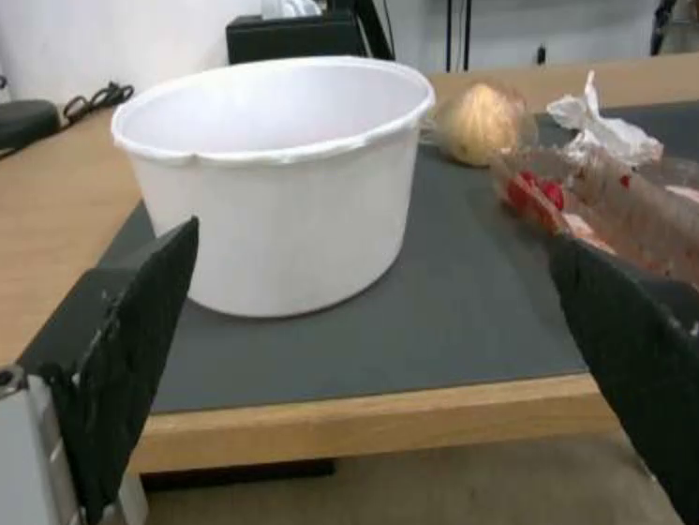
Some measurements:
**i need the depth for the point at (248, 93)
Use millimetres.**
approximately 415 mm

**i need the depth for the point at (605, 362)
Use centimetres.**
approximately 10.8 cm

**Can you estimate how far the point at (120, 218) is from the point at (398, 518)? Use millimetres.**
approximately 877 mm

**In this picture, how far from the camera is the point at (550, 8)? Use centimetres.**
approximately 294.2 cm

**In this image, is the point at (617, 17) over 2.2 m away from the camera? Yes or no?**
yes

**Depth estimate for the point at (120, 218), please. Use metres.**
approximately 0.421 m

